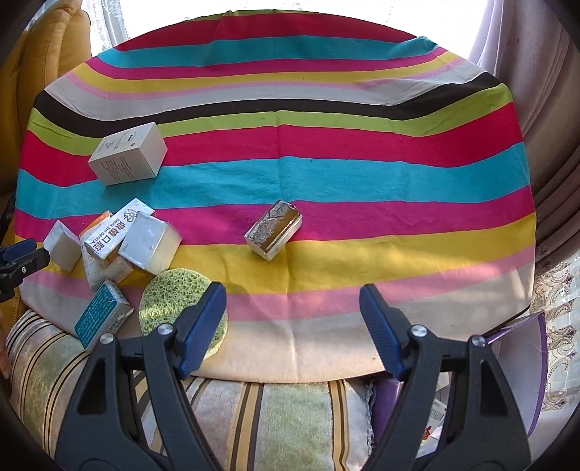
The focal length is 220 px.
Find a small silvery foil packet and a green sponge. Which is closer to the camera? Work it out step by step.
Small silvery foil packet: at (274, 229), depth: about 17.7 cm
Green sponge: at (170, 293), depth: about 15.5 cm
Depths: 15.5 < 17.7
Closer: green sponge
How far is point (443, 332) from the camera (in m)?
0.159
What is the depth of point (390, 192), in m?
0.235
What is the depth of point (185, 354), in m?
0.064
